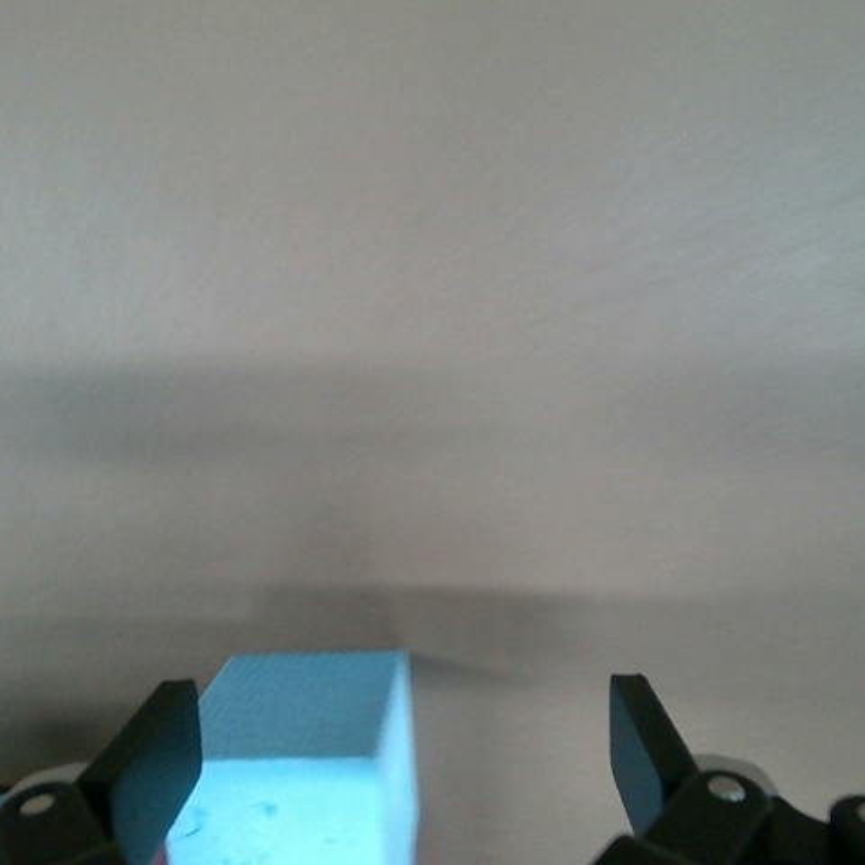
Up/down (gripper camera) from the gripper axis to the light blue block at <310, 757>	down
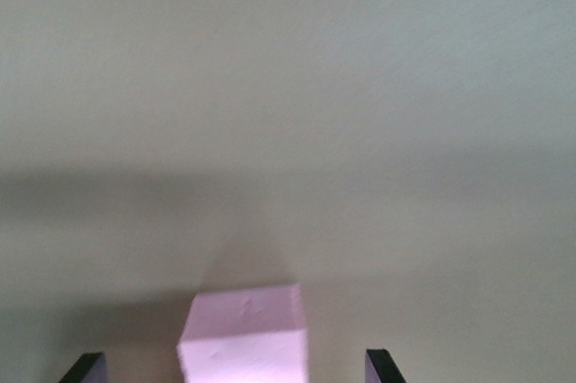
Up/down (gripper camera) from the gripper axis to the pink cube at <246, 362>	down
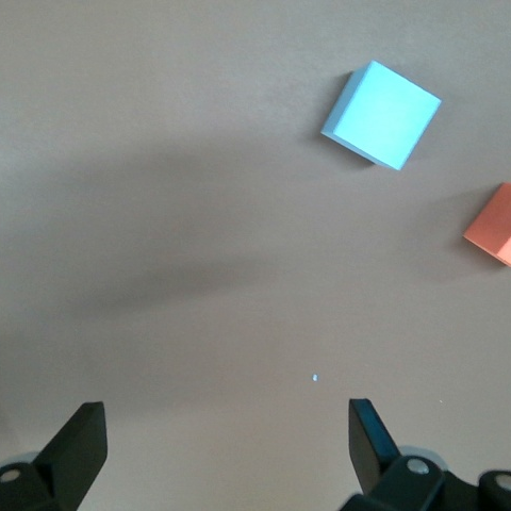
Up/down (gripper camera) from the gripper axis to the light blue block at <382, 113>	up
